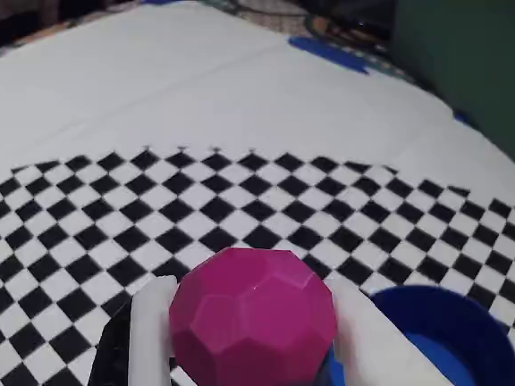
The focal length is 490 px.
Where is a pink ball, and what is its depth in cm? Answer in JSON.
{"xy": [254, 322], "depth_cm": 9.1}
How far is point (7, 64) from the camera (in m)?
0.489
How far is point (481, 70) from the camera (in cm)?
43.2
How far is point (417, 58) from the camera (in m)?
0.513
